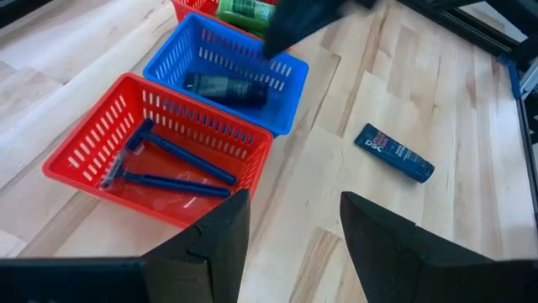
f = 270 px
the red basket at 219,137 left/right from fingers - left: 0.07 m
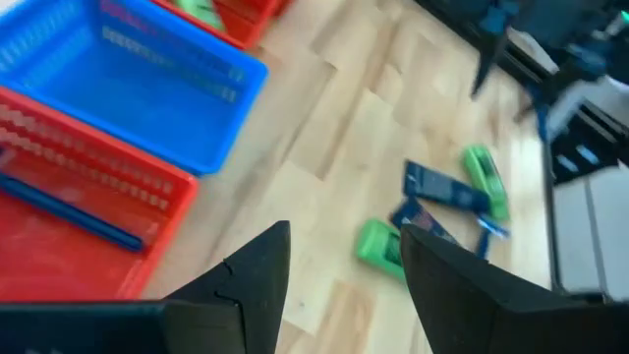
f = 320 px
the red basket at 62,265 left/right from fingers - left: 0.18 m
